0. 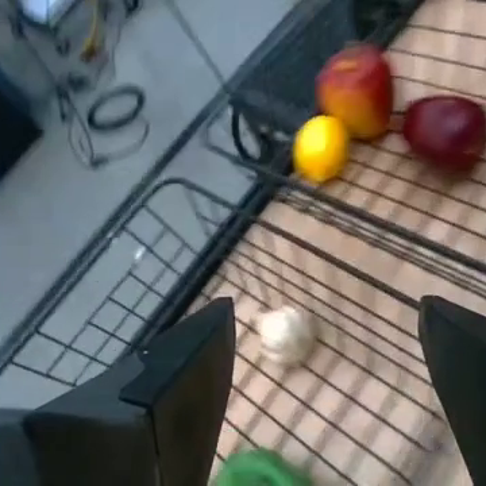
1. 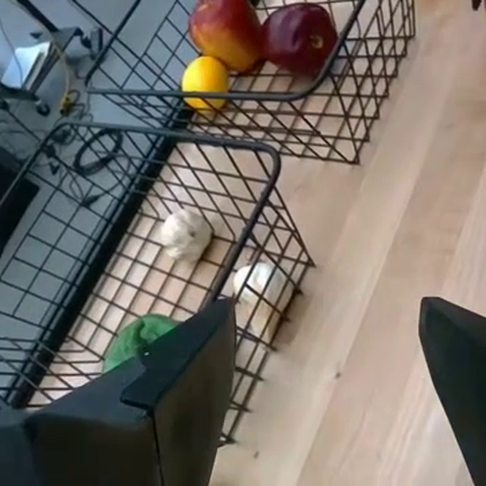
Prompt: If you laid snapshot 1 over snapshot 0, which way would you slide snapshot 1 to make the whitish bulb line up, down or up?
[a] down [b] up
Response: [a]

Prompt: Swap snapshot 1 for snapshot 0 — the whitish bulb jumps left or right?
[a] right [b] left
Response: [a]

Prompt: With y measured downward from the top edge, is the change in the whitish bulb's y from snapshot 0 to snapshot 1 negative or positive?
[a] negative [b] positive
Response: [a]

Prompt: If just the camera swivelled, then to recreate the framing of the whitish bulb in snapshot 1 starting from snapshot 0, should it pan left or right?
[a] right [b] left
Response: [a]

